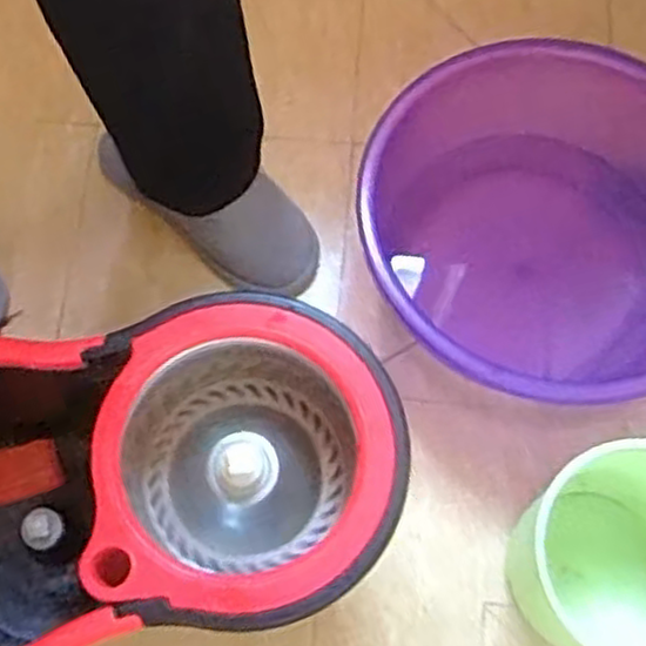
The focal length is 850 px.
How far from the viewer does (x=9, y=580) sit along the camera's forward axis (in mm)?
779

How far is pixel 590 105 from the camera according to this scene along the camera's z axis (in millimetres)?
965

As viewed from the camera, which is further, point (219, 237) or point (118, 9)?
point (219, 237)

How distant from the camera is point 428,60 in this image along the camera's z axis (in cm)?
105.4

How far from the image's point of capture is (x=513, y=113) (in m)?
0.998

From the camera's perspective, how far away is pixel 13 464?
2.496 ft

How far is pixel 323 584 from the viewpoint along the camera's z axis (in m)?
0.591

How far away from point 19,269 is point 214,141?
27.3 cm

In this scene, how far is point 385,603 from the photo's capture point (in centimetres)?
79.6

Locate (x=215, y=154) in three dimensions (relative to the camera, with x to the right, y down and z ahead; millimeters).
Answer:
(-102, -159, 803)

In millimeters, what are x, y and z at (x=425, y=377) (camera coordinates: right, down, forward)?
(105, 57, 884)

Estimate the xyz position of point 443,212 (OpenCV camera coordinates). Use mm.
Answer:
(132, -122, 960)

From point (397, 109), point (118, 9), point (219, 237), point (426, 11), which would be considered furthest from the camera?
point (426, 11)

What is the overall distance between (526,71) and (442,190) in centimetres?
17.5

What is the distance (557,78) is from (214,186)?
431 mm

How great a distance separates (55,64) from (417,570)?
71.0cm

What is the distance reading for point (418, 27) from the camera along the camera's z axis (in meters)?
1.067

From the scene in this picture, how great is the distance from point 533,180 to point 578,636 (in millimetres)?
477

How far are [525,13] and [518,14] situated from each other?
11 millimetres

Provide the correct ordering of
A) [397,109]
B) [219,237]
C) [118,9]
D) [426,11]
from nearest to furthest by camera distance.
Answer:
[118,9] < [397,109] < [219,237] < [426,11]

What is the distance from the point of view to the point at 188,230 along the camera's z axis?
0.941 metres

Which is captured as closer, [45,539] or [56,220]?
[45,539]

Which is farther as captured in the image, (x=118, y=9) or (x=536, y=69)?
(x=536, y=69)
